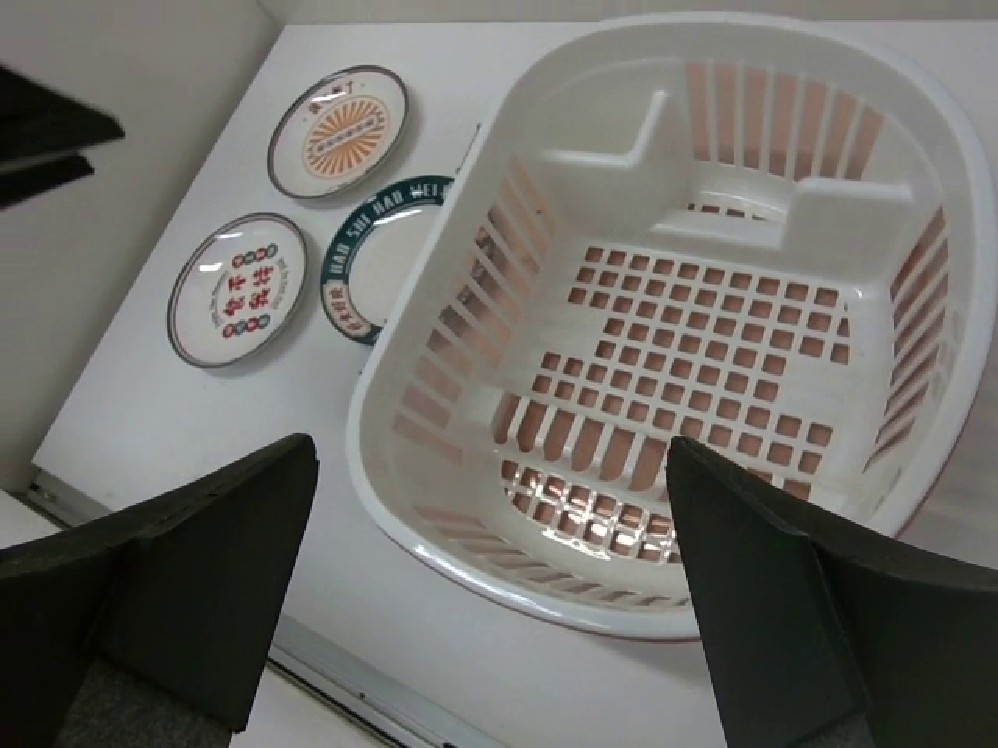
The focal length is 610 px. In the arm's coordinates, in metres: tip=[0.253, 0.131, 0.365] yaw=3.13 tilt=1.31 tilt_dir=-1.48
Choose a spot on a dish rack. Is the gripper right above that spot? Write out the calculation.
Dish rack: at (714, 229)
Where the gripper would land: (674, 577)
Gap right in the image ≈ 0.062 m
Gap up in the image ≈ 0.264 m
Image right, in the arm's axes = (cos(yaw), sin(yaw)) = (cos(3.13), sin(3.13)) = (-1.000, 0.012)
Image up, in the arm's axes = (-sin(yaw), cos(yaw)) = (-0.012, -1.000)
Move = gap right * image right + gap up * image up = 0.062 * (-1.000, 0.012) + 0.264 * (-0.012, -1.000) = (-0.065, -0.263) m
Target = tip + move = (0.253, 0.131) + (-0.065, -0.263) = (0.188, -0.132) m
Length of the move = sqrt((-0.065)^2 + (-0.263)^2) = 0.271 m
Lined up (within 0.02 m)? 0.271 >= 0.02, so no
